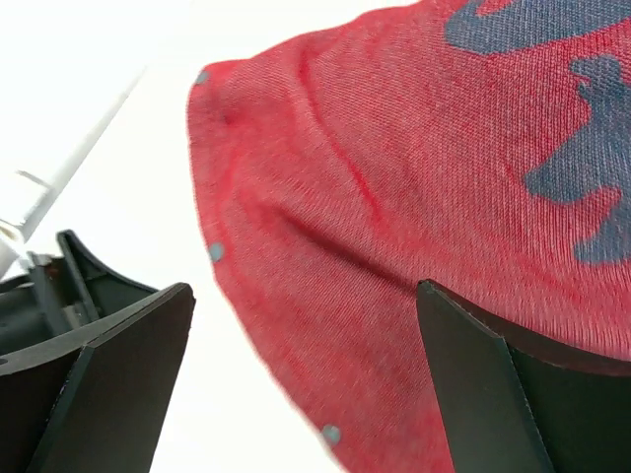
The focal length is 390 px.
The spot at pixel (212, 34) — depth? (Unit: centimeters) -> About 56.3 centimeters.
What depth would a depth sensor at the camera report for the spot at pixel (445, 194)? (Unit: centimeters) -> About 18.0 centimeters.
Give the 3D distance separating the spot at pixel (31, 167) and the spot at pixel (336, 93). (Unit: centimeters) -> About 53.6 centimeters.
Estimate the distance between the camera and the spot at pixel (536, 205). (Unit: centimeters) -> About 16.4 centimeters.
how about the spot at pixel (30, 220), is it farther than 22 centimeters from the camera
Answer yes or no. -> Yes.
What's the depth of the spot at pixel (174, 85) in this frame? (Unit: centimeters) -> About 56.3 centimeters.
